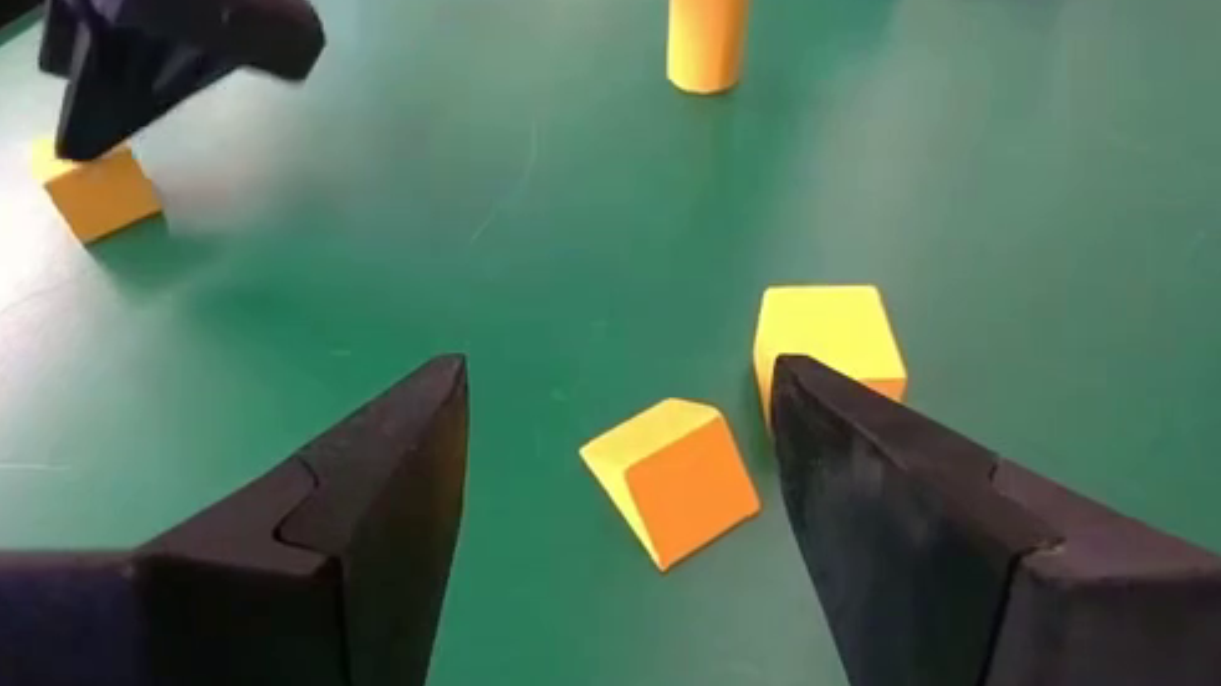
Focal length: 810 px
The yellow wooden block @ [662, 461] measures 0.032 metres across.
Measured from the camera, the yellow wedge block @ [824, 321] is 0.204 metres away.
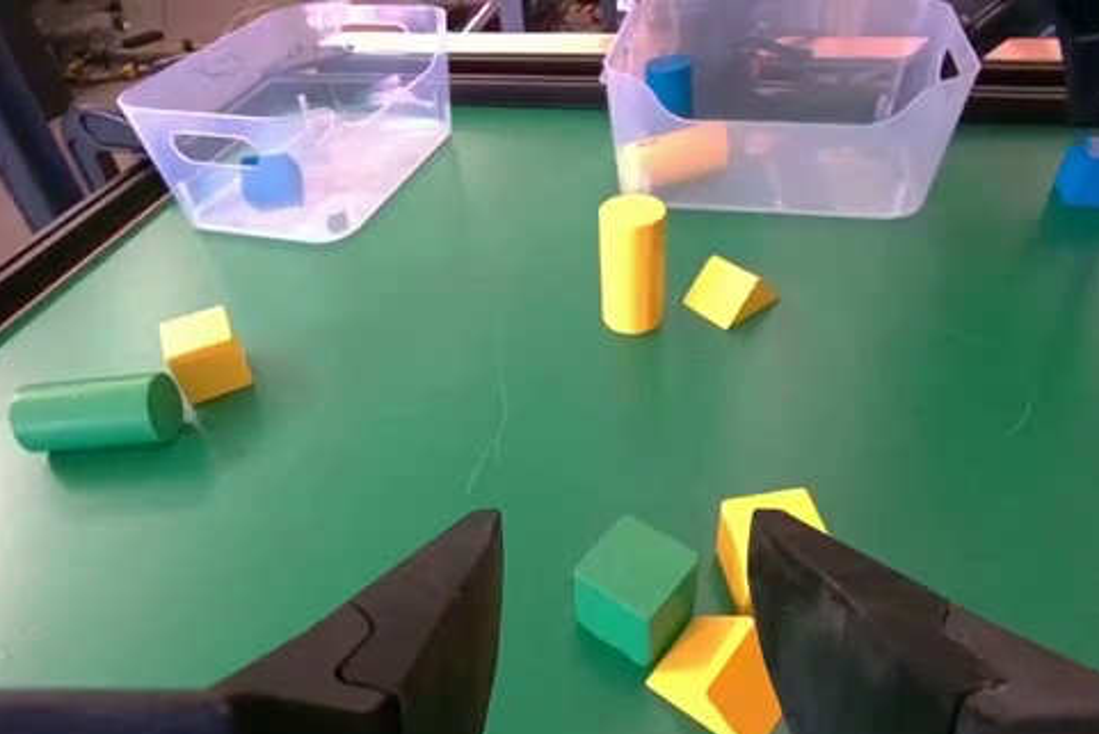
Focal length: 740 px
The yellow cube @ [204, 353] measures 0.033 metres across.
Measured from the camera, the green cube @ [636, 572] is 0.231 metres away.
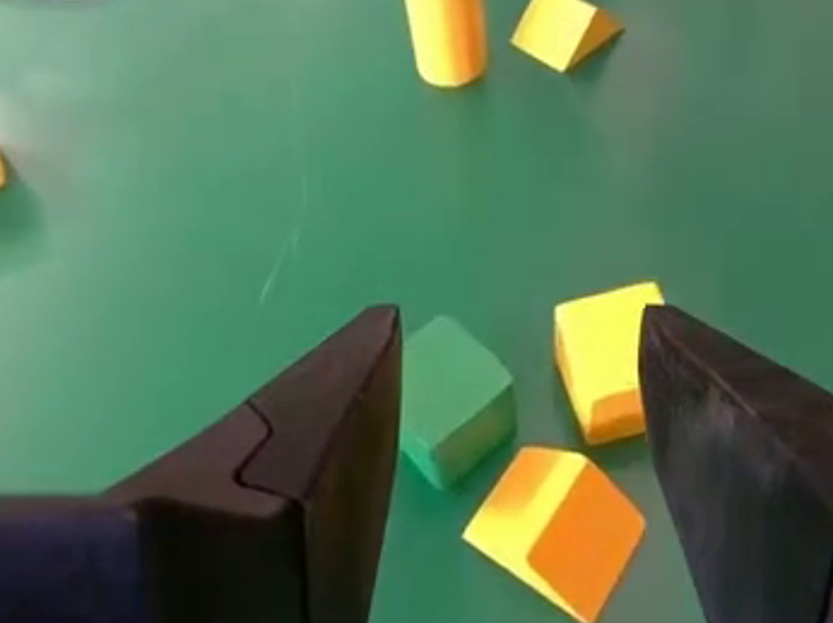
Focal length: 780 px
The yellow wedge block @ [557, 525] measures 0.038 metres across.
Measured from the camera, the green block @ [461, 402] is 0.200 metres away.
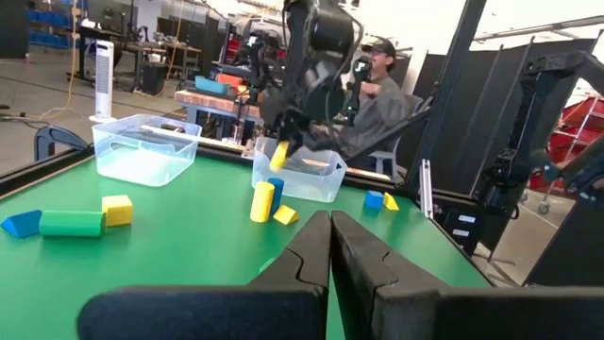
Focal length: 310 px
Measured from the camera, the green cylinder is 0.362 metres away.
